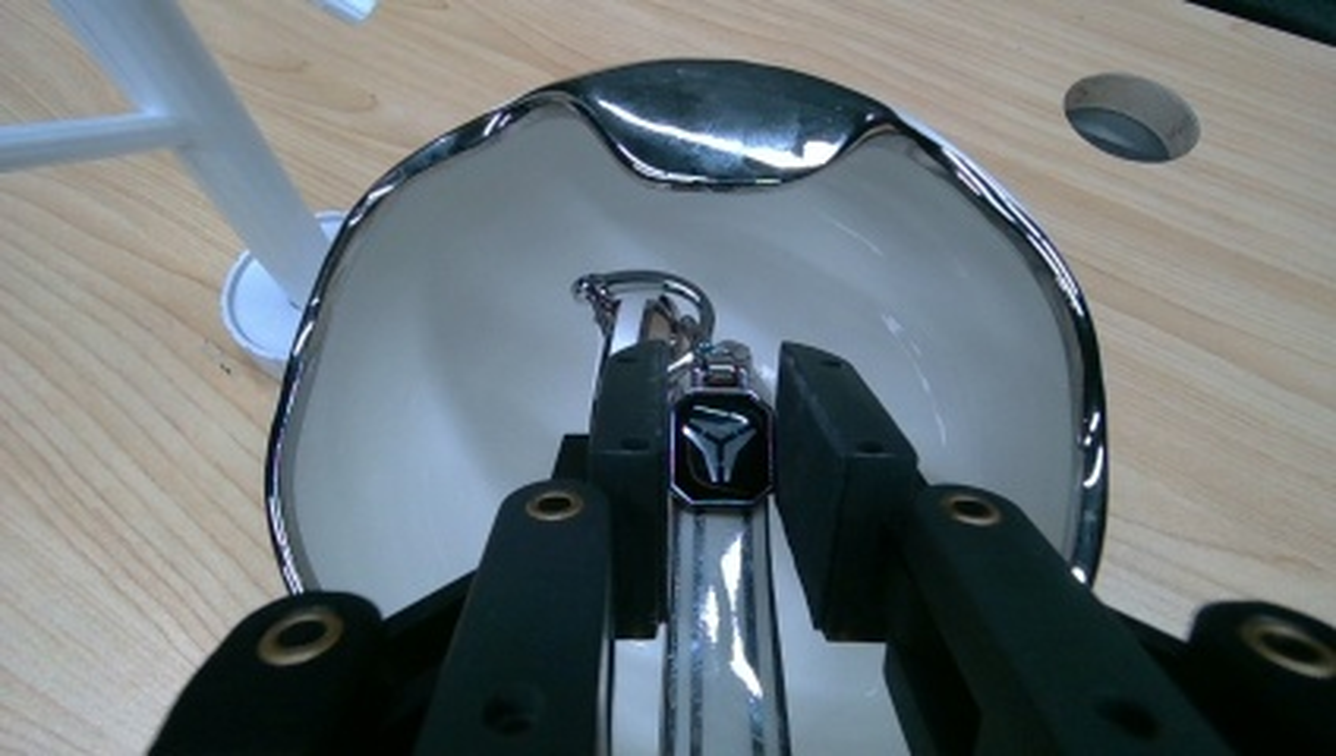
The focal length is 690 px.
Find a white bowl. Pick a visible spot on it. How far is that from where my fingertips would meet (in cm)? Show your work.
Where the fingertips would meet: pixel (721, 417), depth ≈ 11.2 cm
White bowl: pixel (729, 174), depth ≈ 9.7 cm
Ahead = object depth − fingertip depth = 9.7 − 11.2 = -1.5 cm
Right of the fingertips ≈ 0.0 cm
Down from the fingertips ≈ -3.5 cm
Total distance = √(ahead² + right² + down²) = √((-1.5)² + 0.0² + (-3.5)²) = 3.8 cm
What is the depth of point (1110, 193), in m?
0.248
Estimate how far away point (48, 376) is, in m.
0.215
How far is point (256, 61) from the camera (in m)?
0.286
